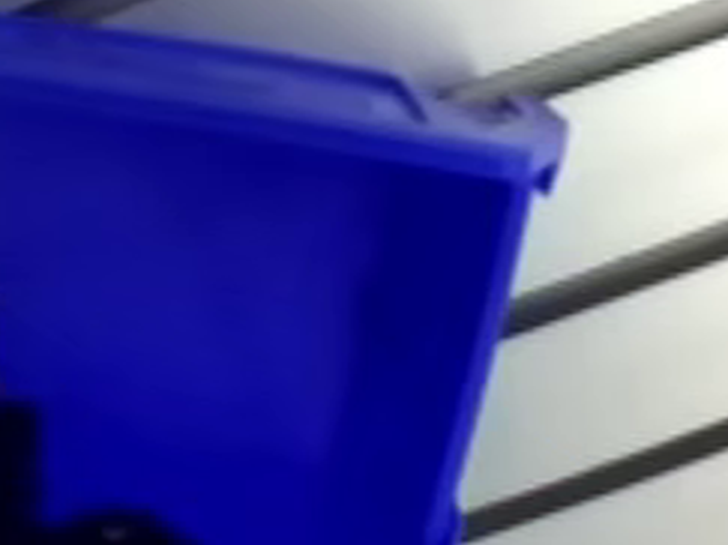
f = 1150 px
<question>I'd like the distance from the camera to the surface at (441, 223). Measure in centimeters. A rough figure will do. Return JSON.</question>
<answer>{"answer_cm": 24}</answer>
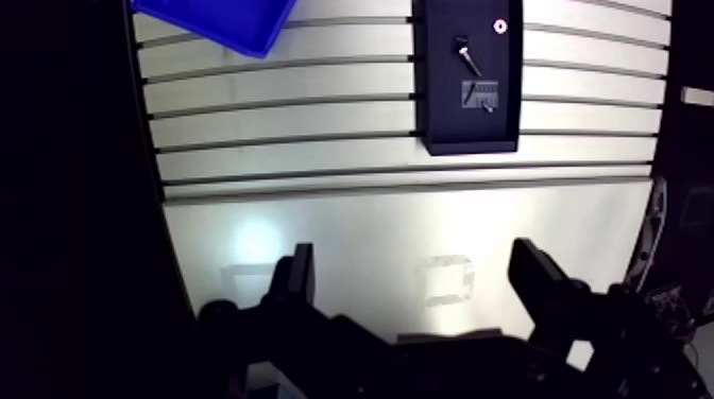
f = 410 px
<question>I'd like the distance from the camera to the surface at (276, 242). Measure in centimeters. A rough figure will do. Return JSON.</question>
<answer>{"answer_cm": 59}</answer>
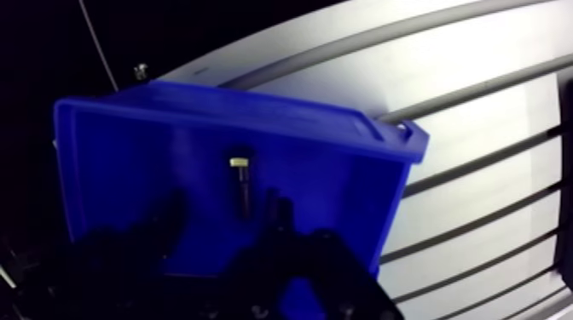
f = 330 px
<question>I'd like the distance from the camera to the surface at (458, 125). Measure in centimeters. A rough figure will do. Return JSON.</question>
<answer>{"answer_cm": 18}</answer>
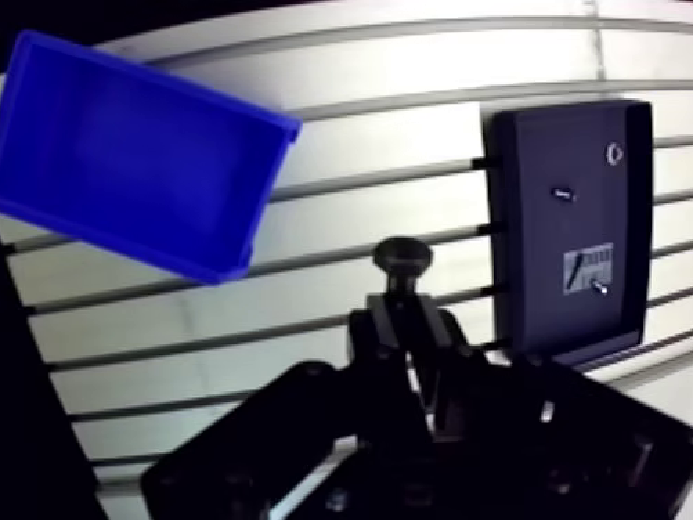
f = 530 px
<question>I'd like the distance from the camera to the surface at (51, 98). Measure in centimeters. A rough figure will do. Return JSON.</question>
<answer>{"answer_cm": 29}</answer>
